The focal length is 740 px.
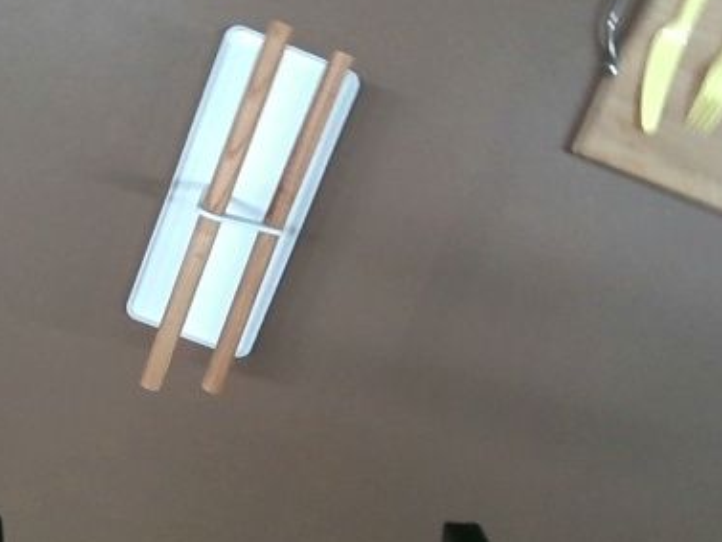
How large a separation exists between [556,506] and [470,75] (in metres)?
0.382

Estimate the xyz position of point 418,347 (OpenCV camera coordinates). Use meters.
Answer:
(0.046, 0.064, 0.627)

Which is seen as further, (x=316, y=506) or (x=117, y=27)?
(x=316, y=506)

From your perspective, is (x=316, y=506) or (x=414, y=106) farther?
(x=316, y=506)

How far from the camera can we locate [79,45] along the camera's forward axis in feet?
1.755

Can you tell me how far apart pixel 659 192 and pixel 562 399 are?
187mm

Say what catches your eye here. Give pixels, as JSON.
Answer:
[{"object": "tray", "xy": [171, 242]}]

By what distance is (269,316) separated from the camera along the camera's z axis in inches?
23.71

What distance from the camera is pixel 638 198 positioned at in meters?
0.626

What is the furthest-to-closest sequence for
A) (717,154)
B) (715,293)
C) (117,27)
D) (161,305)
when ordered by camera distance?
(715,293) → (717,154) → (161,305) → (117,27)

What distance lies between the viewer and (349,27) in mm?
562

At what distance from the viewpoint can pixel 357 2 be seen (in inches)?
22.02

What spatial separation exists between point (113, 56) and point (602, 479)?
543 millimetres

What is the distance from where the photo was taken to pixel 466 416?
647mm

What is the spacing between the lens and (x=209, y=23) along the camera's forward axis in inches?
21.49

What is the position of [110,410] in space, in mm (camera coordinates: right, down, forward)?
(-210, 117, 600)

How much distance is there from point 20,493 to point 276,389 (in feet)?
0.789

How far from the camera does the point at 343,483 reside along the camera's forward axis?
64.4cm
